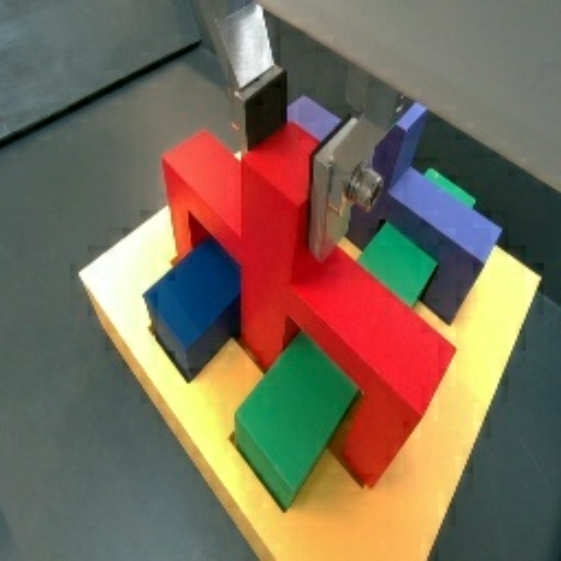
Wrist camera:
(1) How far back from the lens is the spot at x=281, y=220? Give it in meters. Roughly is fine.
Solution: Depth: 0.13 meters.
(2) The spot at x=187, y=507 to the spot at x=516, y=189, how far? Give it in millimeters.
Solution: roughly 322 millimeters
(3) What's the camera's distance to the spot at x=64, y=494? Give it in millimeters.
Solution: Its depth is about 209 millimeters.
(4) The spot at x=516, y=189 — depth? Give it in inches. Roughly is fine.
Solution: Around 12 inches.
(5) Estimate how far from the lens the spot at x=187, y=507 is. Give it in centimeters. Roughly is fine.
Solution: Its depth is about 21 centimeters.
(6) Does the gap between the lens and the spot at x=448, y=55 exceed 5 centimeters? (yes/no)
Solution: yes
